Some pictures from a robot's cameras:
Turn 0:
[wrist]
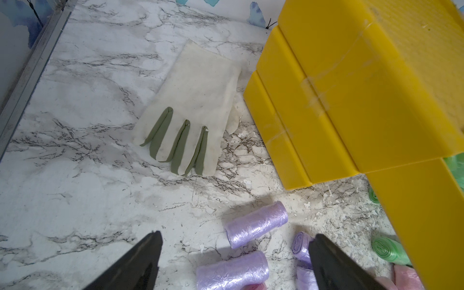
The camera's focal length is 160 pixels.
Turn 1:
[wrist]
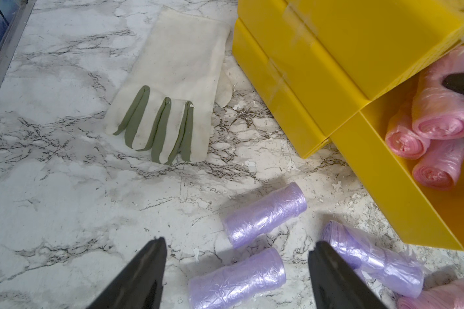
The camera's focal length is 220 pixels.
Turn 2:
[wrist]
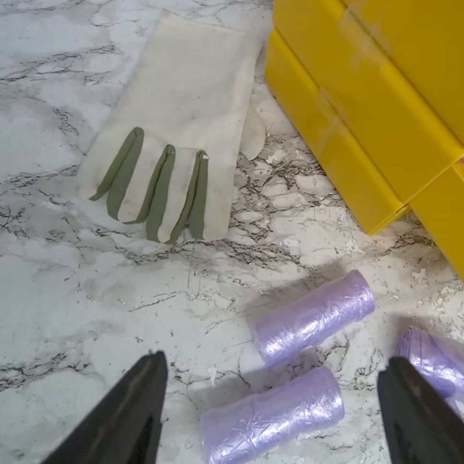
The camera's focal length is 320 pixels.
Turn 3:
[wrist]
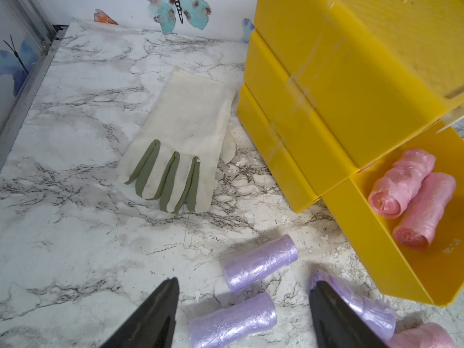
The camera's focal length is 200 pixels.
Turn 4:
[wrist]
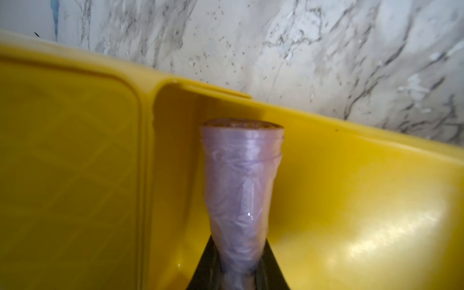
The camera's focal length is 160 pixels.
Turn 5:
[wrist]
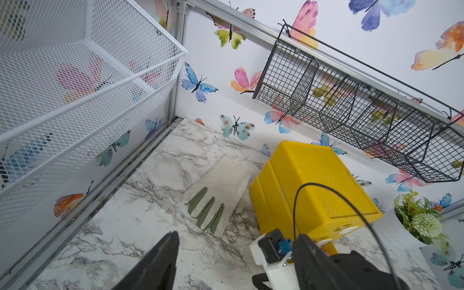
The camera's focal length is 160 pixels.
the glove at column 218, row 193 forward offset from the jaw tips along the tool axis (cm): 32
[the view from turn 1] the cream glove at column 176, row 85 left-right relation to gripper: left
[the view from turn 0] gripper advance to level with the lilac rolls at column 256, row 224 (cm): 11
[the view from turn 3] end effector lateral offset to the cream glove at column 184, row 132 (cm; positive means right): -10
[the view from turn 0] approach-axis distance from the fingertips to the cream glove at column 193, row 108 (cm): 24
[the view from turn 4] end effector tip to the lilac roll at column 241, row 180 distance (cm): 5
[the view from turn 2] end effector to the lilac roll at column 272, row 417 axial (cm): 7
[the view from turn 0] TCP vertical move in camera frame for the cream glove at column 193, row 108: up
